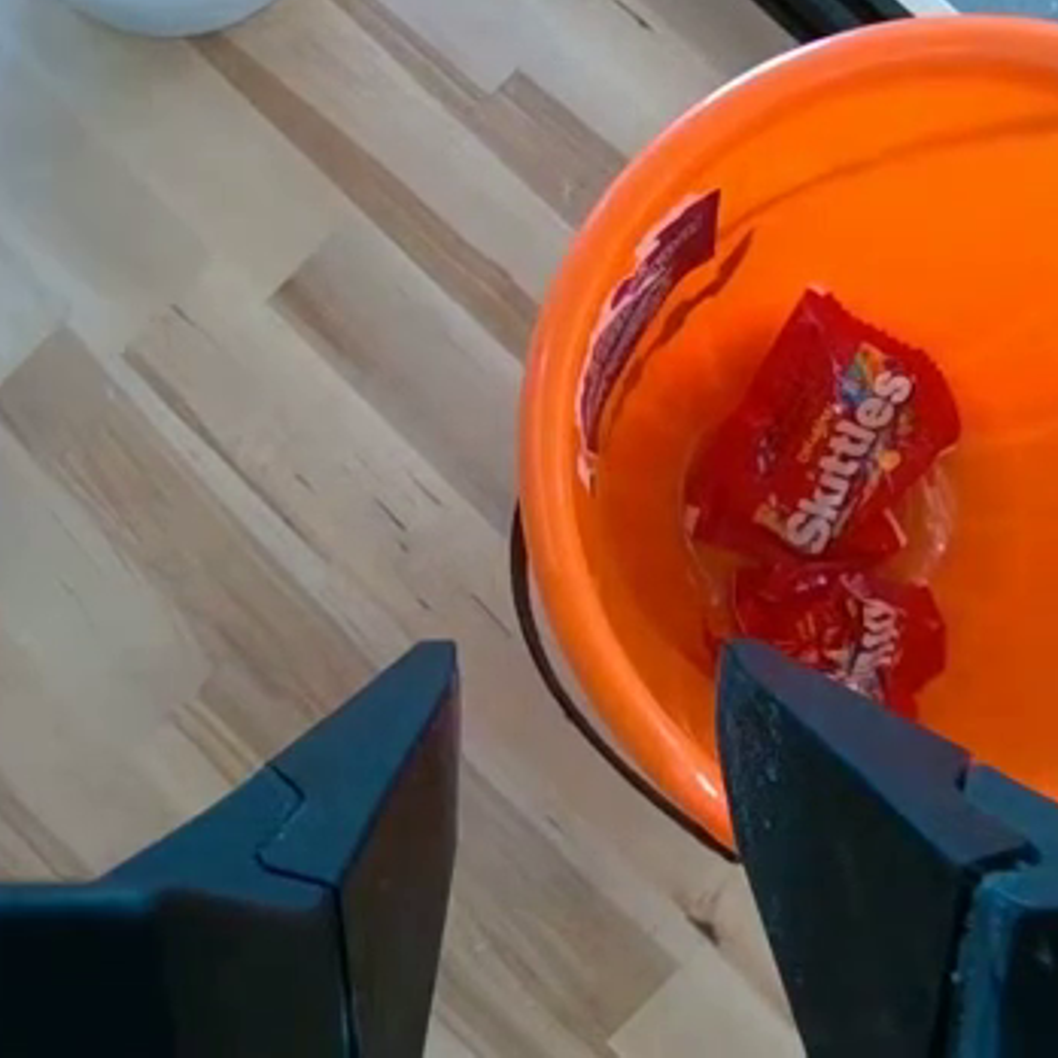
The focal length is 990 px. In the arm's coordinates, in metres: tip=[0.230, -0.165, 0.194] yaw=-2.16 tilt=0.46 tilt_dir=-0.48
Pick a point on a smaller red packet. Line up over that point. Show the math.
Smaller red packet: at (849, 618)
Going straight down, the gripper lands at: (590, 650)
Gap right in the picture ≈ 0.077 m
Gap up in the picture ≈ 0.006 m
Picture right, in the arm's axes = (cos(yaw), sin(yaw)) = (cos(-2.16), sin(-2.16)) = (-0.556, -0.831)
Picture up, in the arm's axes = (-sin(yaw), cos(yaw)) = (0.831, -0.556)
Move = gap right × picture right + gap up × picture up = 0.077 × (-0.556, -0.831) + 0.006 × (0.831, -0.556) = (-0.038, -0.067) m
Goal = tip + move = (0.230, -0.165) + (-0.038, -0.067) = (0.192, -0.232) m
Length of the move = √((-0.038)² + (-0.067)²) = 0.077 m
Lined up to begin with (within 0.02 m)? 0.077 ≥ 0.02, so no
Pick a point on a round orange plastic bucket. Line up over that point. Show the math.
Round orange plastic bucket: at (1041, 180)
Going straight down, the gripper lands at: (590, 650)
Gap right in the picture ≈ 0.098 m
Gap up in the picture ≈ 0.099 m
Picture right, in the arm's axes = (cos(yaw), sin(yaw)) = (cos(-2.16), sin(-2.16)) = (-0.556, -0.831)
Picture up, in the arm's axes = (-sin(yaw), cos(yaw)) = (0.831, -0.556)
Move = gap right × picture right + gap up × picture up = 0.098 × (-0.556, -0.831) + 0.099 × (0.831, -0.556) = (0.028, -0.136) m
Goal = tip + move = (0.230, -0.165) + (0.028, -0.136) = (0.258, -0.301) m
Length of the move = √(0.028² + (-0.136)²) = 0.139 m
Lined up to begin with (within 0.02 m)? 0.139 ≥ 0.02, so no
